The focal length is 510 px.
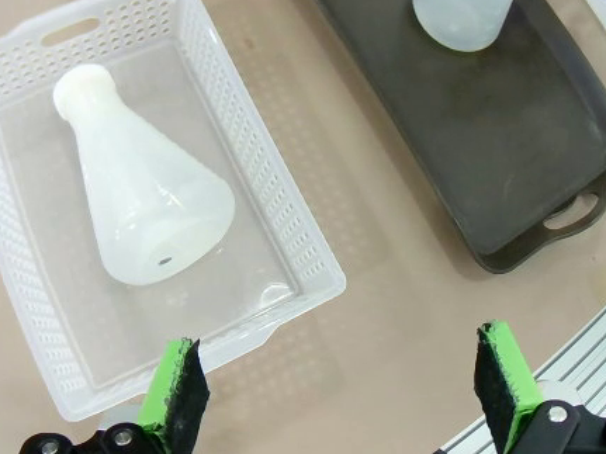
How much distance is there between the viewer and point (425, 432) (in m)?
0.409

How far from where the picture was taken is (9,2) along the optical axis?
1.360 feet

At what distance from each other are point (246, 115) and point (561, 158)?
351 millimetres

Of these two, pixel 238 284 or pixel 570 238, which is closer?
pixel 238 284

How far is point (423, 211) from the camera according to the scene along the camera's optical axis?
0.455 m

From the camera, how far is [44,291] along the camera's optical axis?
0.365m

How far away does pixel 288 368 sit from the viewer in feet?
1.308

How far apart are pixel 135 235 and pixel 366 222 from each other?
20.8 centimetres

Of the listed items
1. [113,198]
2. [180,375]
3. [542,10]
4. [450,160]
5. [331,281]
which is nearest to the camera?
[180,375]

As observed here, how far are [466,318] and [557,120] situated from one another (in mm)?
255

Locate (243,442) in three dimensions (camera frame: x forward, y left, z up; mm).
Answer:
(378, 47, -170)

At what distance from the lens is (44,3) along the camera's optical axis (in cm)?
42.2

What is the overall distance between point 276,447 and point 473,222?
0.875 feet

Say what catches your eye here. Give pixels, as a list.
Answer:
- white mesh basket (265, 141)

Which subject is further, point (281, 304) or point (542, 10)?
point (542, 10)

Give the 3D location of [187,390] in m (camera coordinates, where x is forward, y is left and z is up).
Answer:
(0.125, 0.030, -0.042)

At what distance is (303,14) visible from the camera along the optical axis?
477 mm

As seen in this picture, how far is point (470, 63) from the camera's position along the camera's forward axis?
0.504 m
